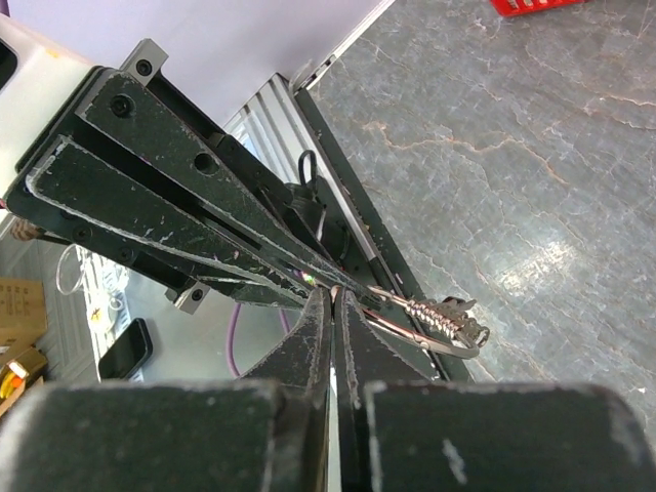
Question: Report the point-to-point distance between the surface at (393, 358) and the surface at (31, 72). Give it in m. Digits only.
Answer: 0.151

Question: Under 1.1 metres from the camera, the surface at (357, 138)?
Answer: yes

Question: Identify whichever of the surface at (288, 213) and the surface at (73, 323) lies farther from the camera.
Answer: surface at (73, 323)

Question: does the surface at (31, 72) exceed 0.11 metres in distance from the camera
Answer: yes

